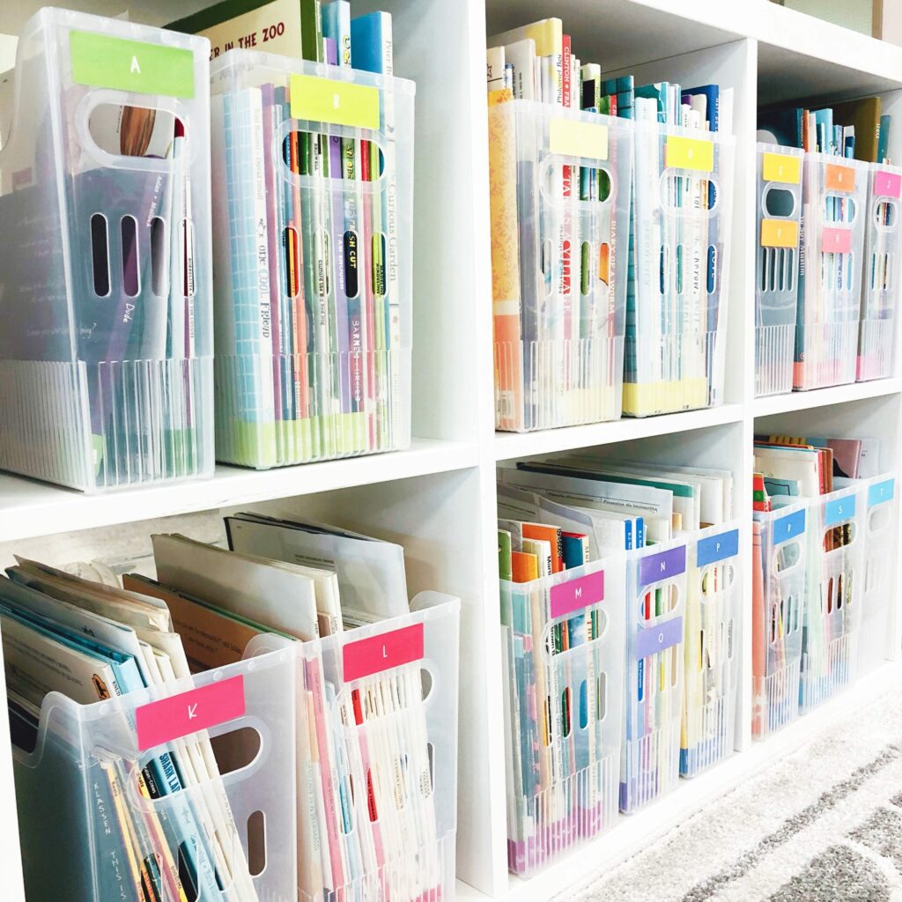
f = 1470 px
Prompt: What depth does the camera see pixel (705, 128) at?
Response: Its depth is about 1355 millimetres.

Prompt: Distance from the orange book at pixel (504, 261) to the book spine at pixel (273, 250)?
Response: Roughly 231 millimetres.

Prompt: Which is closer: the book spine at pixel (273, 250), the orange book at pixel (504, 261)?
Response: The book spine is nearer.

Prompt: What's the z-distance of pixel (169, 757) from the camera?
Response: Depth: 979 millimetres.

